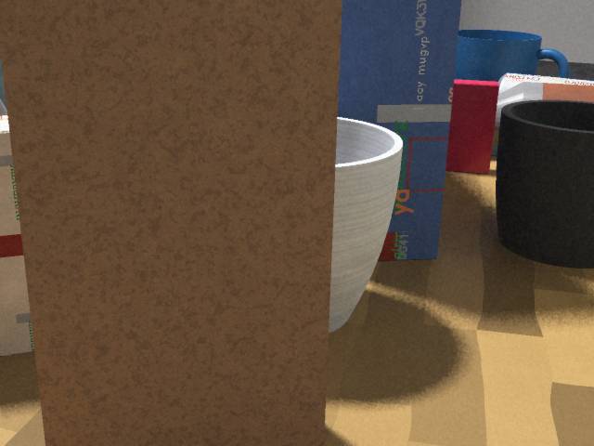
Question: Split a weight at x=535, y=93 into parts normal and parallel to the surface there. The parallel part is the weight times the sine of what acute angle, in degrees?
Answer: 33

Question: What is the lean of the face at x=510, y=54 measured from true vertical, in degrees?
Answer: 1

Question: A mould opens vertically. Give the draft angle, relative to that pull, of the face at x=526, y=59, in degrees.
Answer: 2

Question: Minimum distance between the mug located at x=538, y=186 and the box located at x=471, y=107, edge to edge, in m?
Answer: 0.068

